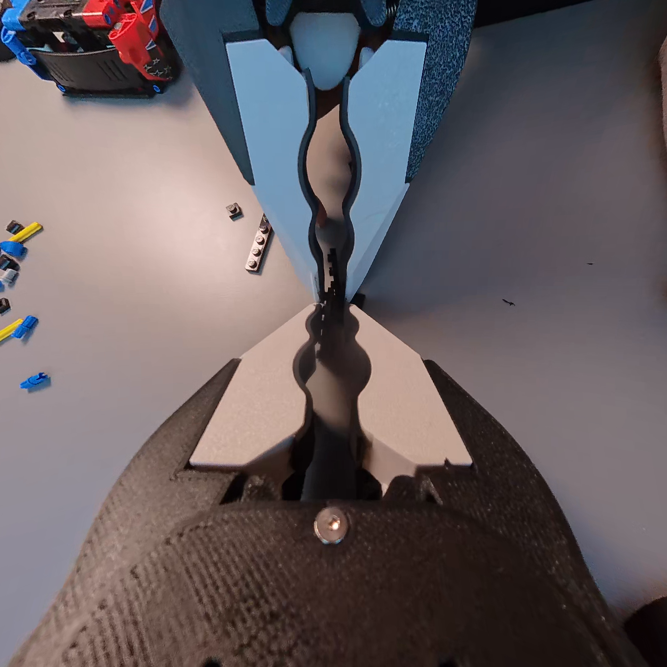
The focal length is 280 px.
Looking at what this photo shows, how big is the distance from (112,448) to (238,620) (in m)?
0.159

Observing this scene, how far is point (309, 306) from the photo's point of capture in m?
0.127

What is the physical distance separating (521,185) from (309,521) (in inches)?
7.77

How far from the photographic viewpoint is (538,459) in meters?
0.125

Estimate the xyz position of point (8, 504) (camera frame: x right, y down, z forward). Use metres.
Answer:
(-0.179, 0.094, 0.154)

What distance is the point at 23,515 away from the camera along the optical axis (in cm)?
15.1

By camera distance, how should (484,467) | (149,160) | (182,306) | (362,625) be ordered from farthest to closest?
(149,160) → (182,306) → (484,467) → (362,625)

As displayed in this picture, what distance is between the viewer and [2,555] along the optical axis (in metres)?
0.147

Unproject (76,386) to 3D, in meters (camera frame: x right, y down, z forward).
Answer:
(-0.154, 0.032, 0.168)

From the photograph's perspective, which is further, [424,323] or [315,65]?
[424,323]

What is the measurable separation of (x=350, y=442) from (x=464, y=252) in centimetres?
11.9

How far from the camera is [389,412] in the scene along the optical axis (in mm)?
77

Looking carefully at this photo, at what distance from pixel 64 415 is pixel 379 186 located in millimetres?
213

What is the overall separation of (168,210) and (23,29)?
171 mm

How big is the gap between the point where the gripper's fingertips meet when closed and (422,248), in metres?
0.061

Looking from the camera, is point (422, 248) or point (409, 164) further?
point (422, 248)

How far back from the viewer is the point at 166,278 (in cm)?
18.0

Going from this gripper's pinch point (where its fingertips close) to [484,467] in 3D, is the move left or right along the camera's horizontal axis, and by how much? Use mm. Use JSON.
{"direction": "right", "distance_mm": 34}

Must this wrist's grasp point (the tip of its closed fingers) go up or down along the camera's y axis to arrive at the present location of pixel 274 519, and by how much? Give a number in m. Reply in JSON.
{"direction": "down", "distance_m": 0.048}

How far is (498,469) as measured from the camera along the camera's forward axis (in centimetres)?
6.3

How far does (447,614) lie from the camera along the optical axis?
0.133 ft

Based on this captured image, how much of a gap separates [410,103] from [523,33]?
18.2 centimetres

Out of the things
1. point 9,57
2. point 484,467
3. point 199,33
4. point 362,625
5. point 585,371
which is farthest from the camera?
point 9,57

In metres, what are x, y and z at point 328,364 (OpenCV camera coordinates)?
(-0.003, 0.017, 0.150)

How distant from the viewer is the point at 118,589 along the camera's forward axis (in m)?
0.043

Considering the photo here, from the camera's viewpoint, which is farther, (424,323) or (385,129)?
(424,323)

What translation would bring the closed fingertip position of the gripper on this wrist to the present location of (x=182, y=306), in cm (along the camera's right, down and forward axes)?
(-9.3, -0.2, 2.0)
